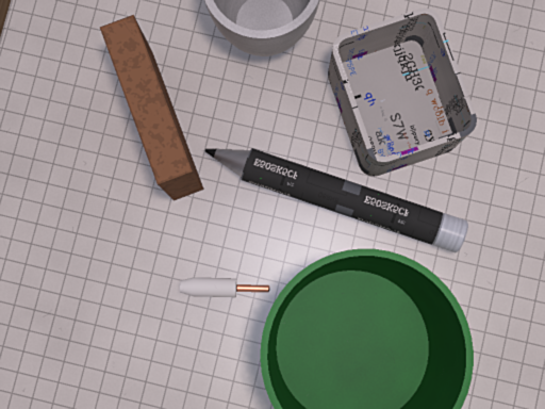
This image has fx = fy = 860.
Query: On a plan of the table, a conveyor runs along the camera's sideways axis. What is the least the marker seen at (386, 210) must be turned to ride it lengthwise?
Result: 19 deg
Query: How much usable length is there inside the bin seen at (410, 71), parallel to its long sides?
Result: 64 mm
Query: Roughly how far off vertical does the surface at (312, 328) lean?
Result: 90 deg
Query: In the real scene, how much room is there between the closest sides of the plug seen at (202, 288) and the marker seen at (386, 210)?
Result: 49 mm
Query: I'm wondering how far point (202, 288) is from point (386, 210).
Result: 106 mm
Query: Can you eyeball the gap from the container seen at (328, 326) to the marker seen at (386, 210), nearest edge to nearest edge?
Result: 21 mm
